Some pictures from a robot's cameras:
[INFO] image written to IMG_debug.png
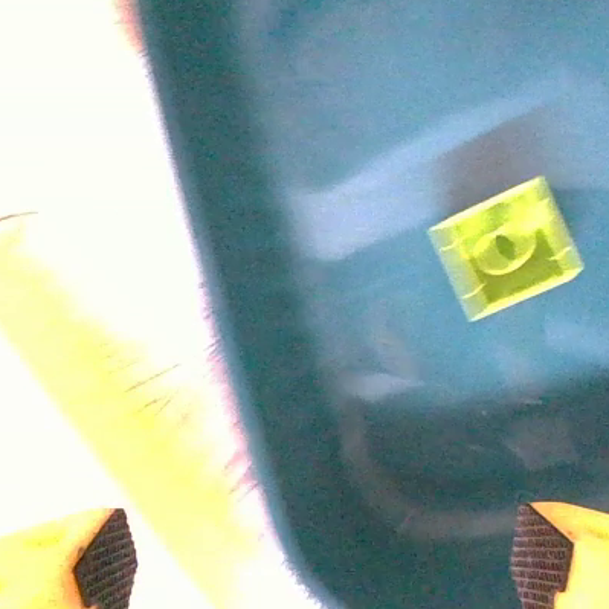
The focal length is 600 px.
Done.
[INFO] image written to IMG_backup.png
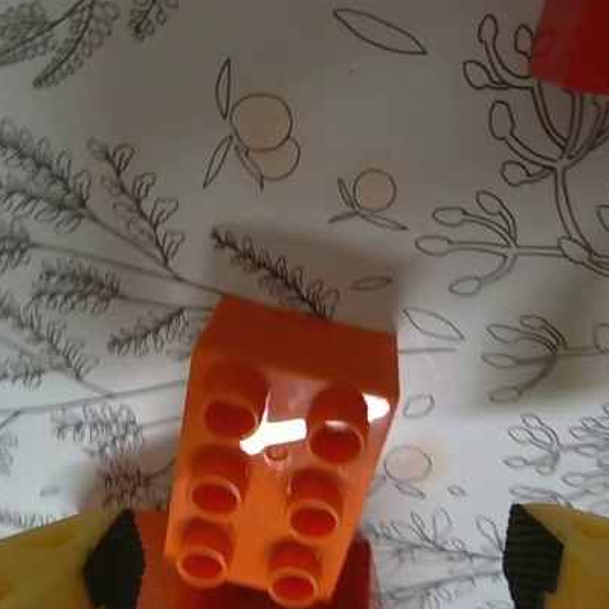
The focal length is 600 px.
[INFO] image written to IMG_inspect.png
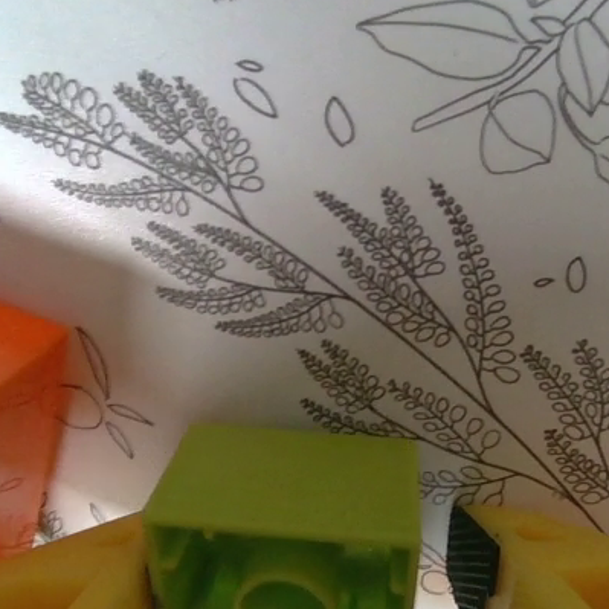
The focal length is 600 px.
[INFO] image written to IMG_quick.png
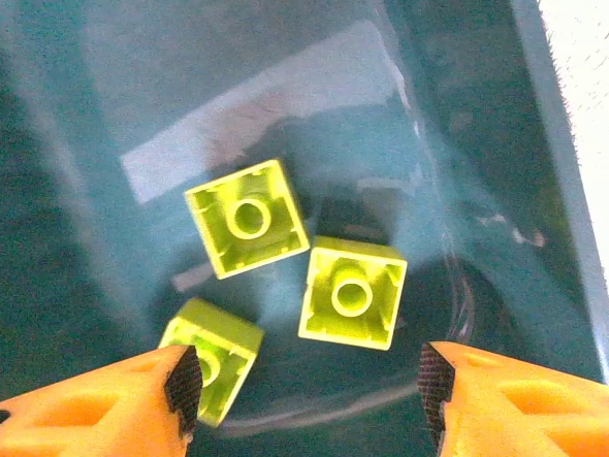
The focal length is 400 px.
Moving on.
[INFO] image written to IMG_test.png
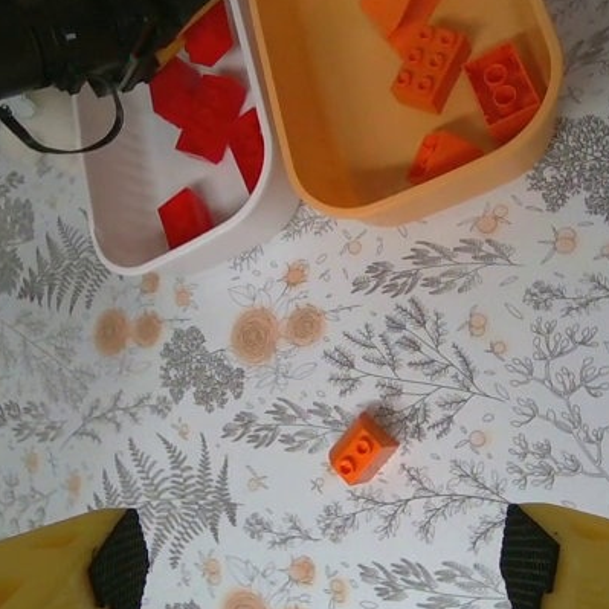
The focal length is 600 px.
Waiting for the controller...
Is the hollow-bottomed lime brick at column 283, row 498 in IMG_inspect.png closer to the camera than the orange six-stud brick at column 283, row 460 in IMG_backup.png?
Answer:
yes
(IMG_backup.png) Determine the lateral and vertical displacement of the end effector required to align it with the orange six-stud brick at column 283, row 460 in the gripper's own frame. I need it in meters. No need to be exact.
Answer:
left: 0.01, up: 0.01
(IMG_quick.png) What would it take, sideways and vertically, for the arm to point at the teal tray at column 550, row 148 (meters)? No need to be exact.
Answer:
right: 0.05, up: 0.05
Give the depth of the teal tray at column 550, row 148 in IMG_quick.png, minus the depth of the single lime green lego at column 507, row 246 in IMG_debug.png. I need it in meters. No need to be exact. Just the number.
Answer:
-0.12
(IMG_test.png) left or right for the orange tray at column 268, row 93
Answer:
left
